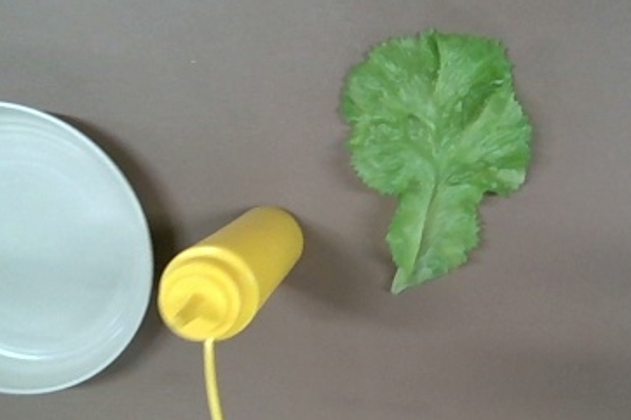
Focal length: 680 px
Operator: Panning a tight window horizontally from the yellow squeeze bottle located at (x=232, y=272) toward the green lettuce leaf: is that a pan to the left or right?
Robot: Right
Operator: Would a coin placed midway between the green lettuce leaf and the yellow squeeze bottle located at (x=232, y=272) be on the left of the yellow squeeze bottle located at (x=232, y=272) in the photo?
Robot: No
